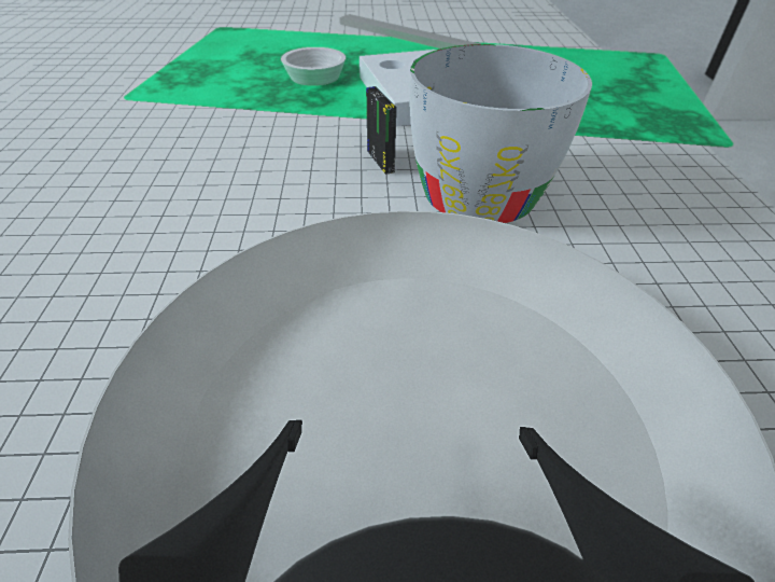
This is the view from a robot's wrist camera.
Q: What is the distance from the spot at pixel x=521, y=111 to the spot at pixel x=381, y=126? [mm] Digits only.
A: 126
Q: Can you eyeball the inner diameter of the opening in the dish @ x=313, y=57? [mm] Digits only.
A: 58
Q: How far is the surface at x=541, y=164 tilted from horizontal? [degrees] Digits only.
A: 82
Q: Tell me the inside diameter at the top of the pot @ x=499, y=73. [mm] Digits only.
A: 107
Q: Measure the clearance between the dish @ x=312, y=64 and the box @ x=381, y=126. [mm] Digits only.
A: 143
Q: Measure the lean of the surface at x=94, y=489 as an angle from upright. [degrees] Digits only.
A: 26
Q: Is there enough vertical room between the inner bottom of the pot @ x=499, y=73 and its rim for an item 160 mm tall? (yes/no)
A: no
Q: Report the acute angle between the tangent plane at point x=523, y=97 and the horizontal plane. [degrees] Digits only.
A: 84
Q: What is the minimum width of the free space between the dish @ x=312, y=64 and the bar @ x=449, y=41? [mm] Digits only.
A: 129
